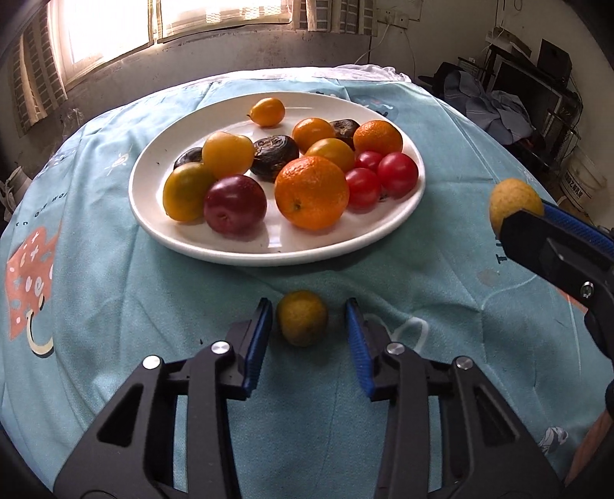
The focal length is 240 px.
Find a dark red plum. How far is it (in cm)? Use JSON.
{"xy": [235, 204], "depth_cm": 12.6}
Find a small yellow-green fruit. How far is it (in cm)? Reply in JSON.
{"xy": [301, 317], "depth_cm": 10.7}
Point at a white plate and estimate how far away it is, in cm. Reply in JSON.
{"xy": [268, 258], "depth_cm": 10.8}
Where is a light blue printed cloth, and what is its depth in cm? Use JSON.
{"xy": [114, 307], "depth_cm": 11.5}
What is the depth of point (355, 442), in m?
0.085
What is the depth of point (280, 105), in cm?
22.9
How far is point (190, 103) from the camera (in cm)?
32.6
